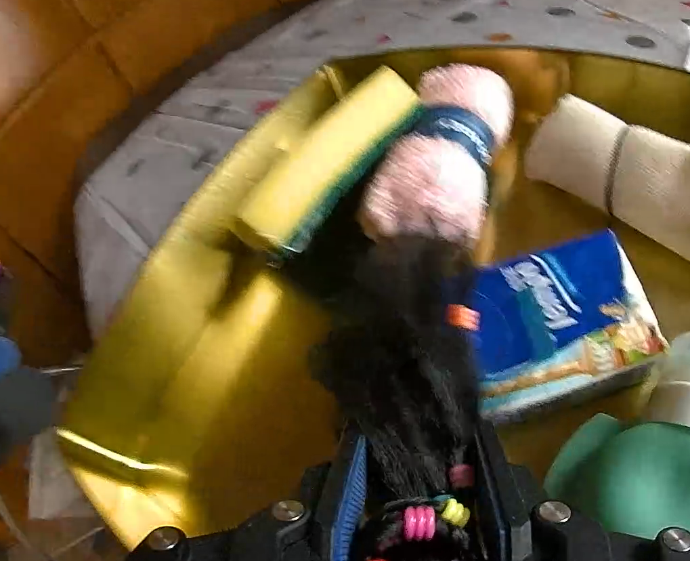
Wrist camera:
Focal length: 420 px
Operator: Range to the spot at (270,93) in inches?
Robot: 14.9 inches.
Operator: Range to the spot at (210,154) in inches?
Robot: 13.6 inches.
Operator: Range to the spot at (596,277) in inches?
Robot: 4.7 inches.
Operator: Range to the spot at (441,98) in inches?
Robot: 7.3 inches.
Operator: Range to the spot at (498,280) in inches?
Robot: 5.2 inches.
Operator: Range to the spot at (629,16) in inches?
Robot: 10.8 inches.
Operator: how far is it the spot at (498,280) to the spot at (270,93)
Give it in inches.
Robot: 13.2 inches.
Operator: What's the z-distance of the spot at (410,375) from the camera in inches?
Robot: 4.3 inches.
